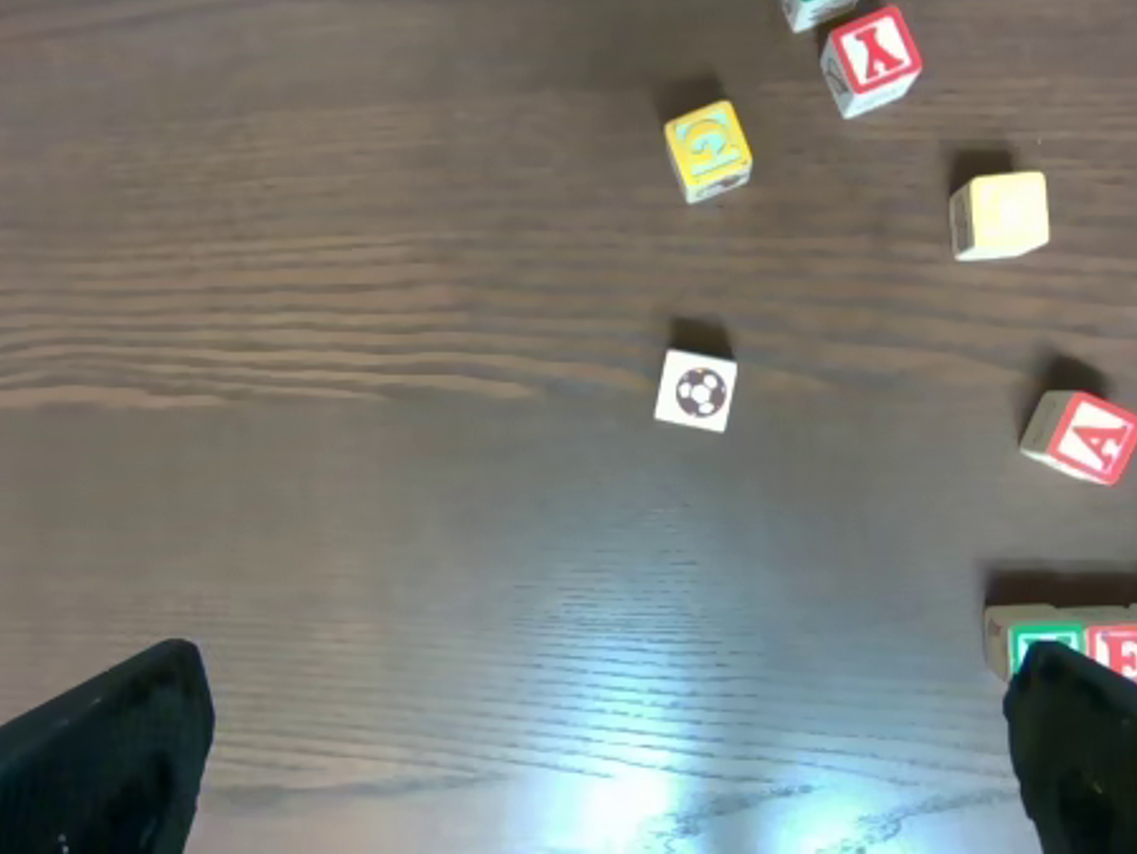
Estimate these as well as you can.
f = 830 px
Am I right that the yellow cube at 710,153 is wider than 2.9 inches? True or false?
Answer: false
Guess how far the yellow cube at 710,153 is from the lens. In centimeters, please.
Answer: about 35.1 centimeters
